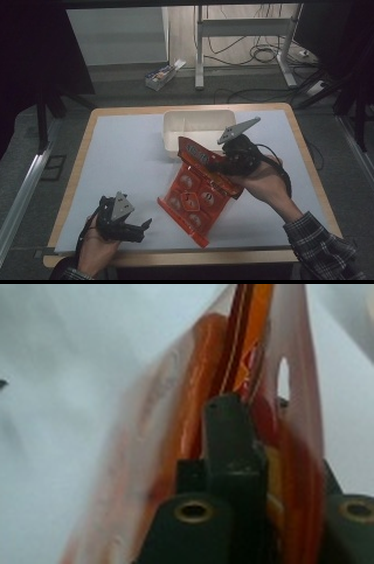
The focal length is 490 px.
the point at <14, 448> depth estimate = 32.0 centimetres
the point at <81, 388> camera depth = 33.4 centimetres
depth to the point at <137, 480> = 30.1 centimetres
the point at <99, 457> range from camera = 31.0 centimetres
the point at <64, 499> depth value = 30.1 centimetres
depth to the point at <274, 540> = 7.9 centimetres
